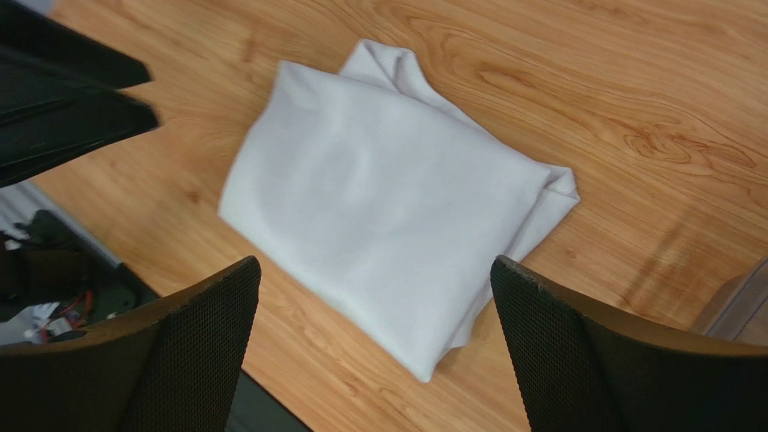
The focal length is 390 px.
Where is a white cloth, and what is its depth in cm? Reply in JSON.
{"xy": [382, 197], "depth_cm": 32.6}
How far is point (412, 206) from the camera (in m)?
0.317
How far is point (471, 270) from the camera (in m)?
0.296
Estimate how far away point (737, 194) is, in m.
0.270
